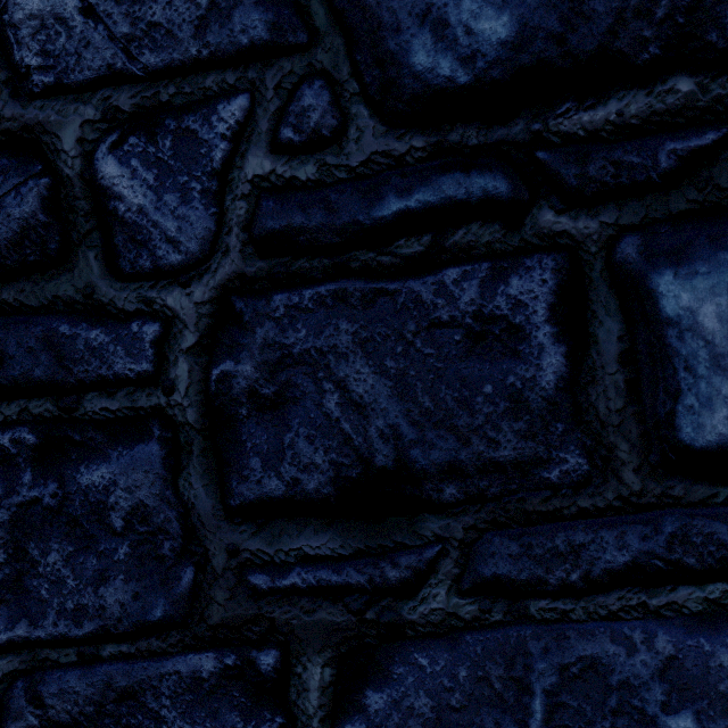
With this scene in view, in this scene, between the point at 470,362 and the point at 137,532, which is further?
the point at 137,532

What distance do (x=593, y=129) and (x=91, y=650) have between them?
5.42ft

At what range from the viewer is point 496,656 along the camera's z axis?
0.82 metres

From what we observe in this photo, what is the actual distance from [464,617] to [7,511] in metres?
1.10

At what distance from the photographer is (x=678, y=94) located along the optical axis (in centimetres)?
77

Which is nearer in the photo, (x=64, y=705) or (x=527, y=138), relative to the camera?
(x=527, y=138)

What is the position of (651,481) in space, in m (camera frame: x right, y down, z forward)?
(0.62, 0.26, 0.79)

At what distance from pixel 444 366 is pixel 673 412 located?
50 cm

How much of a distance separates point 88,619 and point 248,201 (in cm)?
106

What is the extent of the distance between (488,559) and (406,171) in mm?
882

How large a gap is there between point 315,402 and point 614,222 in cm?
76

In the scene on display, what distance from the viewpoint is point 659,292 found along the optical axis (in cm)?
78

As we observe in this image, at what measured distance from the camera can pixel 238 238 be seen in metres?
0.83

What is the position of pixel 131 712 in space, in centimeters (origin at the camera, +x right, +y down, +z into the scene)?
(-56, 83, 87)

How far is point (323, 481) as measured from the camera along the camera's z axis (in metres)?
0.83

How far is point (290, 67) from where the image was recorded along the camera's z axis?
81cm

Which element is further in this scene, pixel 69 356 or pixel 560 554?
pixel 69 356

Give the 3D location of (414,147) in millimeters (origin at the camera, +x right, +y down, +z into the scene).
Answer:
(112, -478, 802)

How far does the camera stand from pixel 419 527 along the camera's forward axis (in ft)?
2.69

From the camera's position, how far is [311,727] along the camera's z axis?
33.3 inches

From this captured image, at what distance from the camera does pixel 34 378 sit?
0.86 meters
